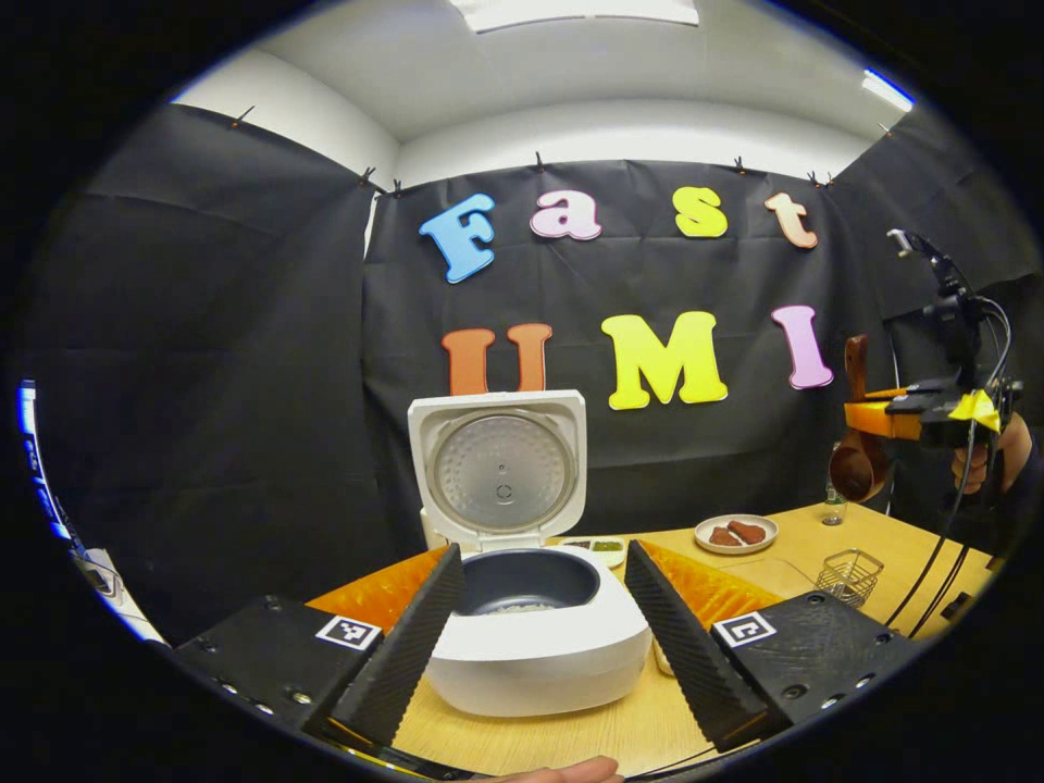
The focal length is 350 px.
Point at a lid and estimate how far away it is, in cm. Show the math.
Position in the image: (498, 444)
Edges: (417, 477), (585, 464)
Size in pixels = sqrt((585 - 417)^2 + (477 - 464)^2) = 169 px
Physical size: about 22.1 cm
Distance = focal length * physical size / size in pixels = 350 * 22.1 / 169 = 45.8 cm
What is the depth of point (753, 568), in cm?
49.8
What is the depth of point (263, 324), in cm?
61.1
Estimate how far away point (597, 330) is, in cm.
95.3
